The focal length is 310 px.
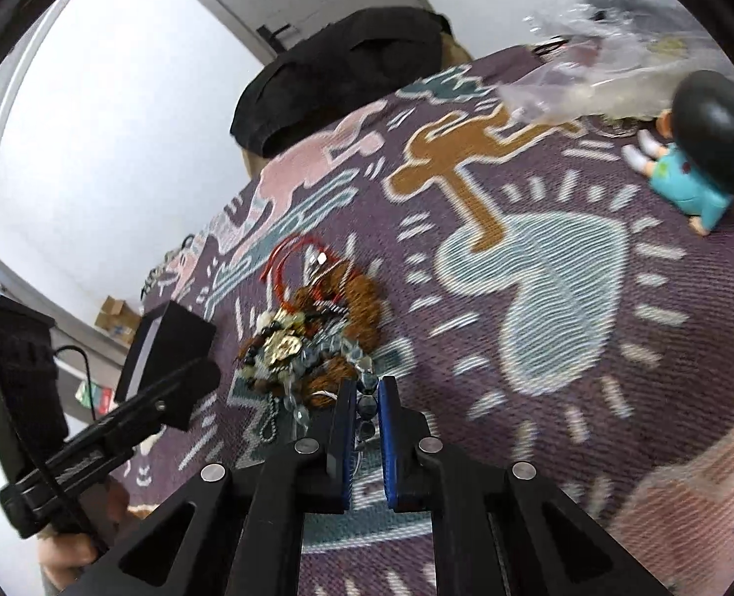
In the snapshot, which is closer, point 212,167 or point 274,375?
point 274,375

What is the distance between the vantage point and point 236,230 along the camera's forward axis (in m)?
0.405

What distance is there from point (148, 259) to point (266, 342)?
84.52 inches

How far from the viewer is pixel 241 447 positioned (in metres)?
0.182

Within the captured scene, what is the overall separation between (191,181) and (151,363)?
1.661m

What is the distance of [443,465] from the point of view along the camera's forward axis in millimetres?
68

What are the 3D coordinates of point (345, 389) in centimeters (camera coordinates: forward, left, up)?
(10.9, 0.8, -3.4)

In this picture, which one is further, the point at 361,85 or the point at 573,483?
the point at 361,85

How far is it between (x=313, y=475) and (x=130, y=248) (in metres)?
2.276

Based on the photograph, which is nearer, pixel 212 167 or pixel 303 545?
pixel 303 545

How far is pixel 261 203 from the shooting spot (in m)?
0.390

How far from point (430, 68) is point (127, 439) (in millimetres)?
590

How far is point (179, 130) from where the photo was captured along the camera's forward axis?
4.015ft

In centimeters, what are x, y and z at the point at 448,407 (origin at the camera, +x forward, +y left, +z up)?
(12.9, -3.7, -4.9)

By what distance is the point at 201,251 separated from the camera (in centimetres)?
44.1

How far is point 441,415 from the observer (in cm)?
12.8

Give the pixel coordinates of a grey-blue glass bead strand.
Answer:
[366, 404]

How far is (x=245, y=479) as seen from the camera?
0.219ft
